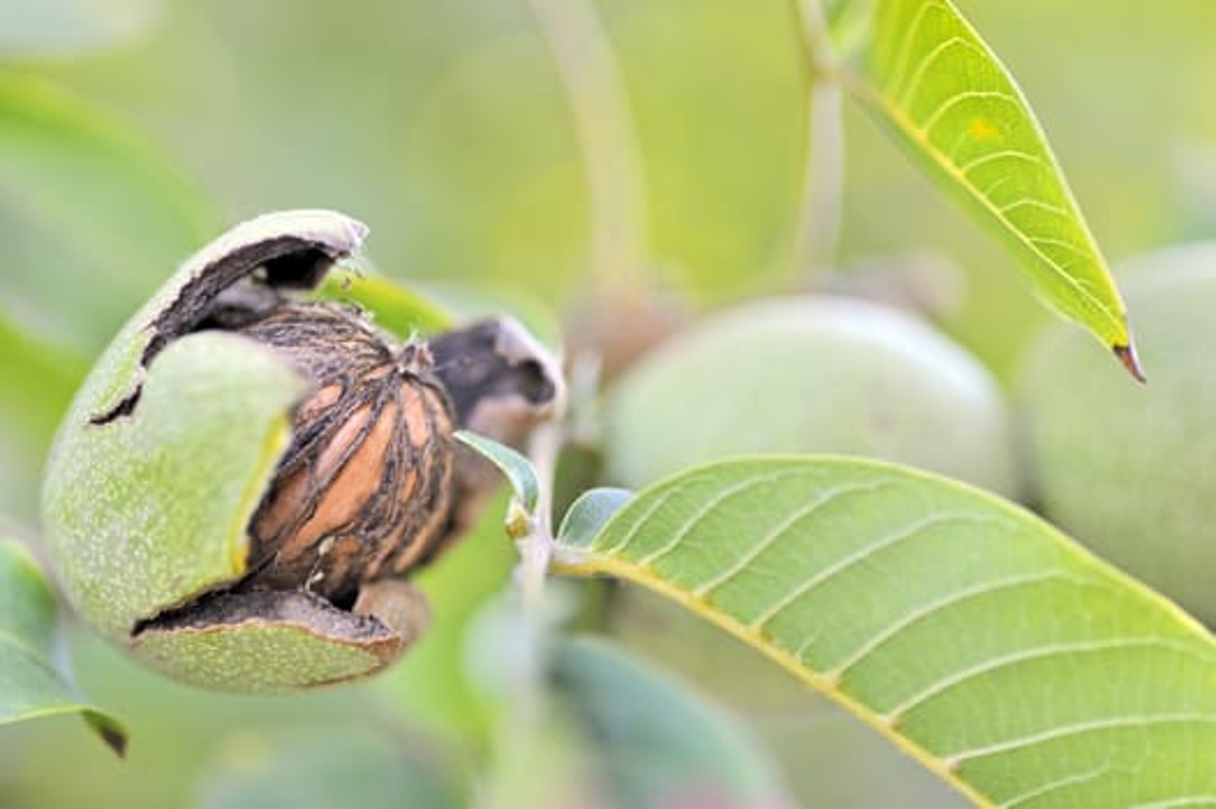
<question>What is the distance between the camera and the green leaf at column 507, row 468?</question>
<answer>Approximately 9.8in.</answer>
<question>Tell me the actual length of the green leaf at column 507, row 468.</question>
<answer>That's around 0.4in.</answer>
